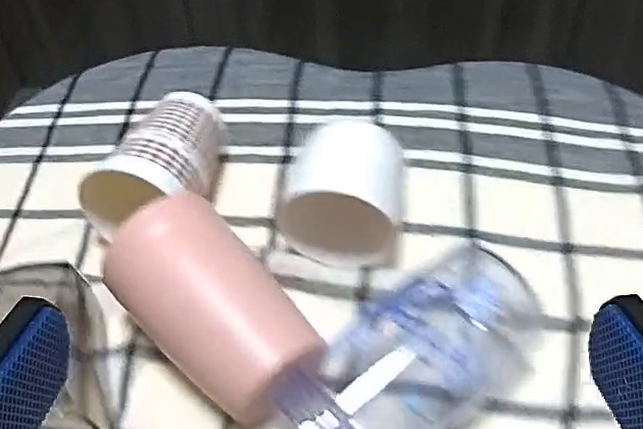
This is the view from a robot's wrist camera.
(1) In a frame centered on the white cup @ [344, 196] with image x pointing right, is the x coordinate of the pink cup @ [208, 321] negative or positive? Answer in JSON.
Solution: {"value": "negative"}
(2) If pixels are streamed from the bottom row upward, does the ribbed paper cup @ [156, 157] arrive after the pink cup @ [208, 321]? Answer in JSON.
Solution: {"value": "yes"}
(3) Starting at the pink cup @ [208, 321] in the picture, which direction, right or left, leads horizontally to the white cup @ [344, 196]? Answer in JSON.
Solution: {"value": "right"}
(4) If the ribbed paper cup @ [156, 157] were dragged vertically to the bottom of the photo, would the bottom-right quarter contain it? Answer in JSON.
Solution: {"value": "no"}
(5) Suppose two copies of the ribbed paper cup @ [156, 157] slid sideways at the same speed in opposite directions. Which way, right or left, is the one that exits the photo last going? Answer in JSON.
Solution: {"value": "right"}
